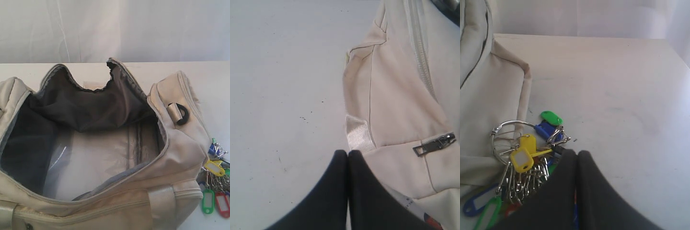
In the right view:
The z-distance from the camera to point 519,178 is 280 millimeters.
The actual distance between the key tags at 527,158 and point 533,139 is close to 43 millimeters.
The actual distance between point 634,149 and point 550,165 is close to 123 millimeters.
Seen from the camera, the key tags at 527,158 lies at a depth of 280 millimeters.
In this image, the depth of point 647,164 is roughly 322 millimeters.
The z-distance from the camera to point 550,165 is 310 millimeters.
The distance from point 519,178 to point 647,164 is 167 millimeters.
